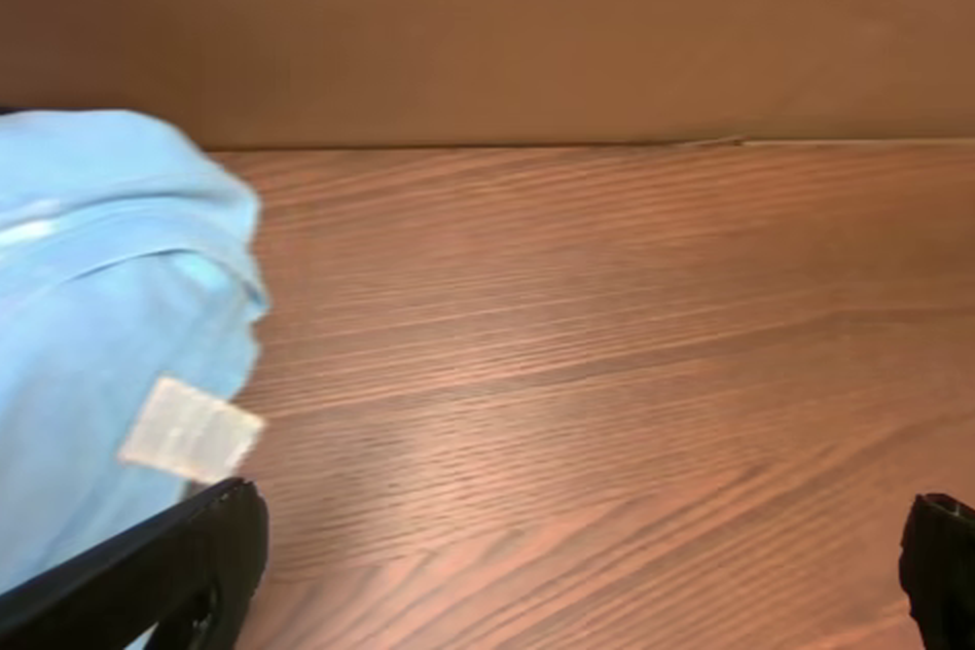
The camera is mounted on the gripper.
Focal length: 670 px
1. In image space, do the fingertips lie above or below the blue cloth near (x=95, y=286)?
Below.
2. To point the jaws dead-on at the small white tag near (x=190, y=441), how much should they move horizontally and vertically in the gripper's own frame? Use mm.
Left 131 millimetres, down 72 millimetres.
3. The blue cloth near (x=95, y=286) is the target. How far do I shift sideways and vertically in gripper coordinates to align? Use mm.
Left 156 millimetres, down 22 millimetres.
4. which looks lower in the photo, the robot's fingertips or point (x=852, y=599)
Point (x=852, y=599).
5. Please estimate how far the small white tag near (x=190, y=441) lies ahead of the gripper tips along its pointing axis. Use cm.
About 10 centimetres.
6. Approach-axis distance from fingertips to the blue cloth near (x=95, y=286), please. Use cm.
About 12 centimetres.
